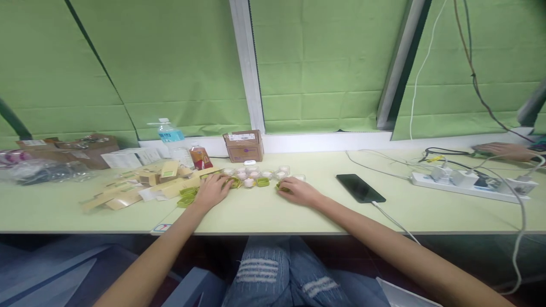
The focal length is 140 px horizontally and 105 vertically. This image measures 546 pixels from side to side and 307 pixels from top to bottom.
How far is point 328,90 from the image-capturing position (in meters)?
0.750

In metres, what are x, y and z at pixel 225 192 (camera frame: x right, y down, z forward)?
(-0.150, 0.165, 0.447)

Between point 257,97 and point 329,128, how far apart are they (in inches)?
20.27

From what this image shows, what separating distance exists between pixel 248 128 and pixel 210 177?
0.594 meters

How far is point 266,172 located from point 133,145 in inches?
38.56

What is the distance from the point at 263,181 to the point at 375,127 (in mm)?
852

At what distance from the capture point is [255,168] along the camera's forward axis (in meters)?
0.599

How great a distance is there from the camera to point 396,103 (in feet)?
2.395

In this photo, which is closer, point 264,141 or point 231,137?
point 231,137

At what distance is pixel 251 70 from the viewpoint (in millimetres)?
706

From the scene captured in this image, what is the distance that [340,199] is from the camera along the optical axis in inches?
15.93

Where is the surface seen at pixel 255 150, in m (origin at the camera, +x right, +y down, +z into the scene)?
(-0.092, -0.024, 0.716)

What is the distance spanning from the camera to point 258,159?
2.458 ft

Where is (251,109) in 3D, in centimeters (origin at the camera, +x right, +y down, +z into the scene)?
(-12.9, -34.2, 81.3)

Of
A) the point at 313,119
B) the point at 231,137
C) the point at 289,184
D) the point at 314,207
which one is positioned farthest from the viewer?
the point at 313,119

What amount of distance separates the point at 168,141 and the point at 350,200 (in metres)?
0.793

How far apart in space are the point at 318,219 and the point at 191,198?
393mm

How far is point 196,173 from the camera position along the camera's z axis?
23.18 inches

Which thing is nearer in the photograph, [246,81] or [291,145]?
[246,81]

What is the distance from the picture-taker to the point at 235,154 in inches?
28.65

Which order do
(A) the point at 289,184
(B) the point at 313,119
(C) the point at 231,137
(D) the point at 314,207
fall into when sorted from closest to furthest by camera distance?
1. (D) the point at 314,207
2. (A) the point at 289,184
3. (C) the point at 231,137
4. (B) the point at 313,119

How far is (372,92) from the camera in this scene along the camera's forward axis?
764 mm
